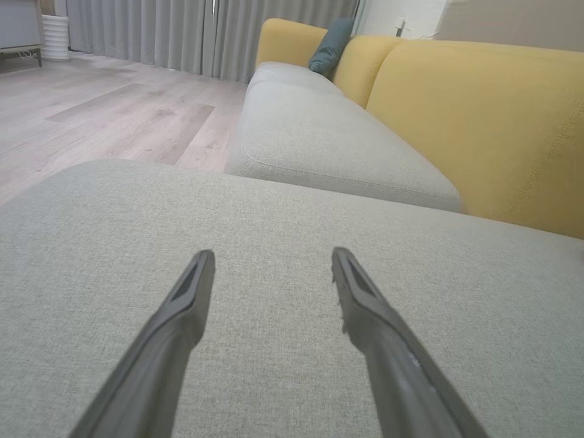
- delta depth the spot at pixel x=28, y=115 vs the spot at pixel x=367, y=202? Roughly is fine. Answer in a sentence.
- The extra depth of the spot at pixel x=28, y=115 over the spot at pixel x=367, y=202 is 37 inches.
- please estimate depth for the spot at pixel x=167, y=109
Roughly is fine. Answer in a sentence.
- The spot at pixel x=167, y=109 sits 77 inches from the camera.
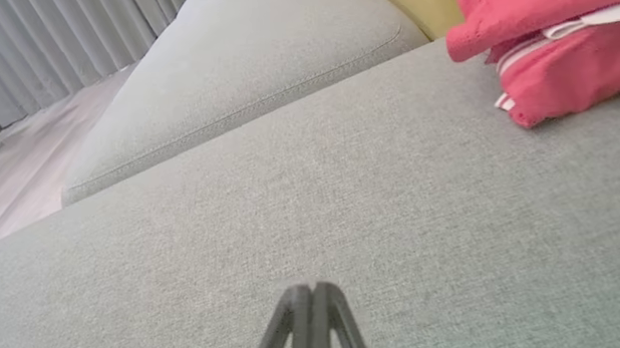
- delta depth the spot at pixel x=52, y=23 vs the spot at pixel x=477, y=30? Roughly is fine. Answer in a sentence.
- The extra depth of the spot at pixel x=52, y=23 over the spot at pixel x=477, y=30 is 136 inches.
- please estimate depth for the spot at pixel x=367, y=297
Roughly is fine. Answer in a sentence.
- The spot at pixel x=367, y=297 sits 8 inches from the camera.
